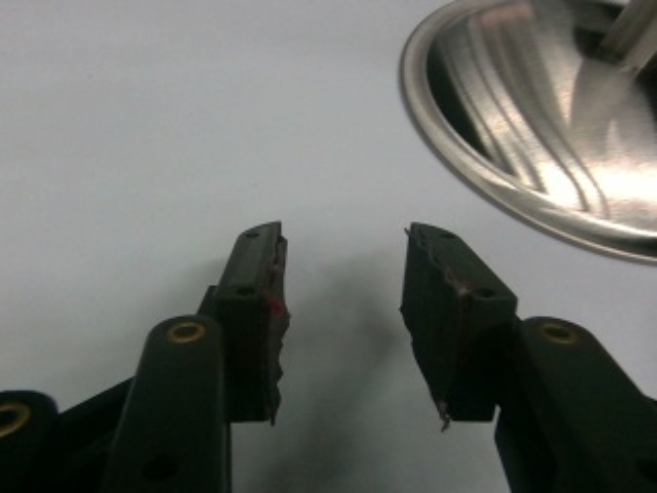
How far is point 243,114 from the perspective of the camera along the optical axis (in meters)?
0.156

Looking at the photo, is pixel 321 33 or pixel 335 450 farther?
pixel 321 33

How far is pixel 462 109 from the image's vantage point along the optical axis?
0.157 meters

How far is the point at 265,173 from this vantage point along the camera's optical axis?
14.2 centimetres

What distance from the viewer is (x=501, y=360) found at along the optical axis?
0.068 meters

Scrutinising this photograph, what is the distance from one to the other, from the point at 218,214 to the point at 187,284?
0.080 ft

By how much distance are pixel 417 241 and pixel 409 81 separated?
0.100 m

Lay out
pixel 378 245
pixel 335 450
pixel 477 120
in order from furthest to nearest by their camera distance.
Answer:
pixel 477 120 → pixel 378 245 → pixel 335 450

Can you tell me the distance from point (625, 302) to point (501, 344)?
0.269 ft

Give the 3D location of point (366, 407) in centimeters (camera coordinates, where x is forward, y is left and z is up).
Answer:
(10.6, -0.9, -3.8)

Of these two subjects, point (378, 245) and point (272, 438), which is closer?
point (272, 438)

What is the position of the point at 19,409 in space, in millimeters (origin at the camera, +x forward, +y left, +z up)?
(53, 39, -21)

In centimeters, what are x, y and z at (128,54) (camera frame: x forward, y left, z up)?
(16.9, 7.8, 7.5)

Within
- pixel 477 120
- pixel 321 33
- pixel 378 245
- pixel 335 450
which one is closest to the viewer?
pixel 335 450

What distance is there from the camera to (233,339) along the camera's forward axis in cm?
7.0

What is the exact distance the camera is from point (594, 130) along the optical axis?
15.4 centimetres

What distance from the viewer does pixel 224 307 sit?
69mm

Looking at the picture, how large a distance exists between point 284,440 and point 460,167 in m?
0.099

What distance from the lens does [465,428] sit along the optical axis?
0.345ft

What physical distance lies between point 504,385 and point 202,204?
98mm

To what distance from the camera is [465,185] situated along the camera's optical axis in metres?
0.146

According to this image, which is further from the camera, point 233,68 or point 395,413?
point 233,68

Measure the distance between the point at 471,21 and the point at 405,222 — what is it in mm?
101
